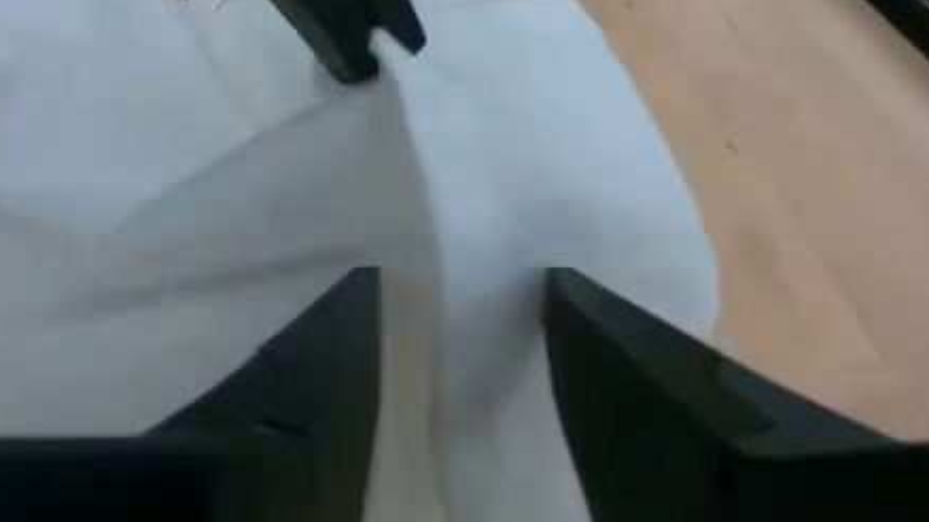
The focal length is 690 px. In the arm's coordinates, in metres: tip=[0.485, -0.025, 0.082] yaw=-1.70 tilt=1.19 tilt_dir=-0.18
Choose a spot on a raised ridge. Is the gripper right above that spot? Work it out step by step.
Raised ridge: at (408, 94)
Going straight down, the gripper lands at: (465, 293)
Offset right in the picture ≈ -0.012 m
Offset up in the picture ≈ 0.017 m
Picture right, in the arm's axes = (cos(yaw), sin(yaw)) = (cos(-1.70), sin(-1.70)) = (-0.129, -0.992)
Picture up, in the arm's axes = (-sin(yaw), cos(yaw)) = (0.992, -0.129)
Move = offset right * picture right + offset up * picture up = -0.012 * (-0.129, -0.992) + 0.017 * (0.992, -0.129) = (0.018, 0.010) m
New position = tip + move = (0.485, -0.025) + (0.018, 0.010) = (0.503, -0.015) m
Distance to move = sqrt(0.018^2 + 0.010^2) = 0.021 m
Lined up (within 0.02 m)? 0.021 >= 0.02, so no
